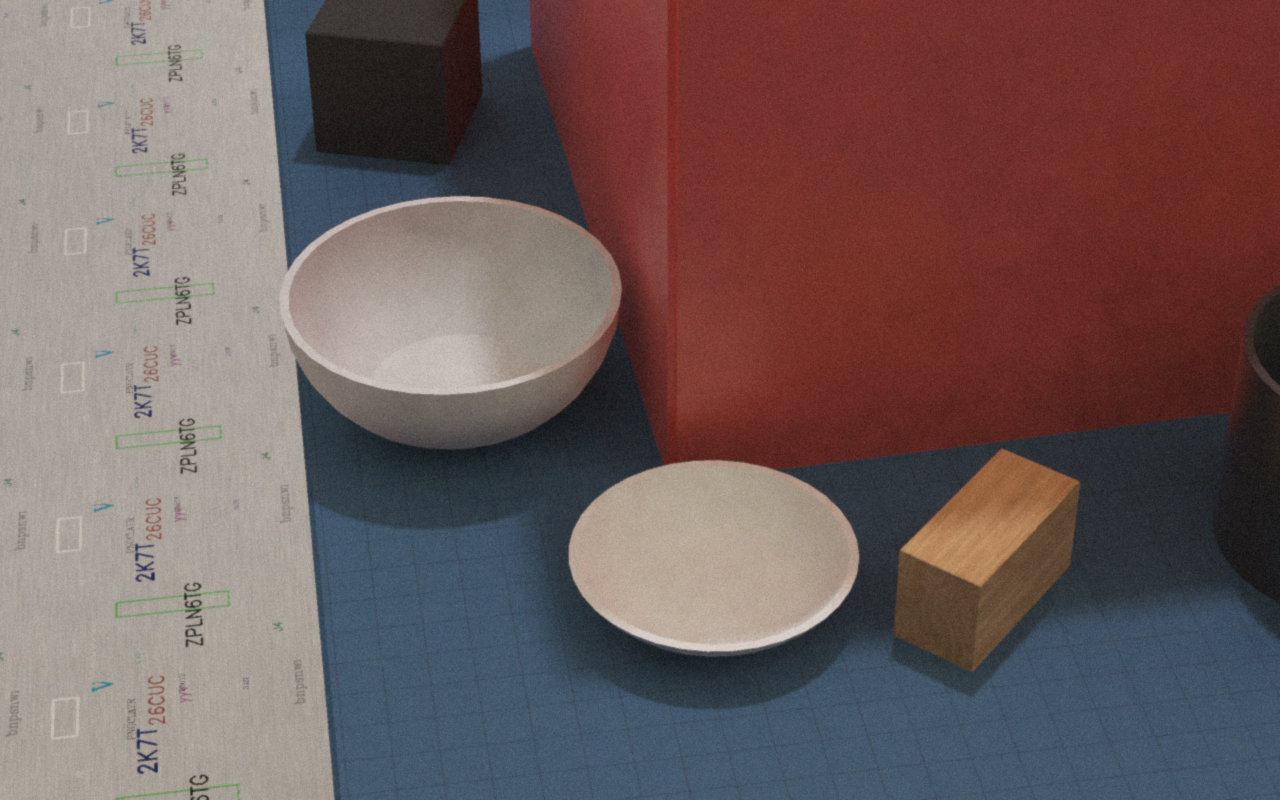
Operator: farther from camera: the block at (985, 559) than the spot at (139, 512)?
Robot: nope
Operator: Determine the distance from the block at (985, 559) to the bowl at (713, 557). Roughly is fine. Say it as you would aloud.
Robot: ninety-five millimetres
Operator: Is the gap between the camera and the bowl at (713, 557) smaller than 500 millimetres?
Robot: nope
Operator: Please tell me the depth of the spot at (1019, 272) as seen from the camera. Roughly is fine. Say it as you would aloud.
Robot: eight hundred sixty-six millimetres
